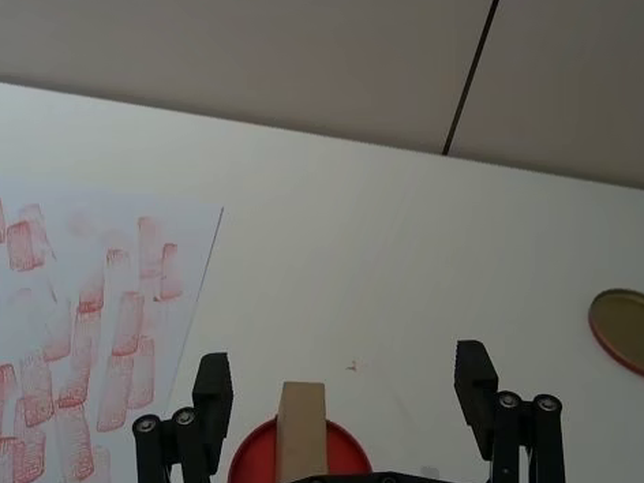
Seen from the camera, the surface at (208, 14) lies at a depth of 0.399 m.
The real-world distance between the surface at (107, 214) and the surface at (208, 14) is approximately 0.172 m.
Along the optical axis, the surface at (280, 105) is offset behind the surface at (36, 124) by 0.061 m.
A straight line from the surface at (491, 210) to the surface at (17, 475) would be 0.329 m long.
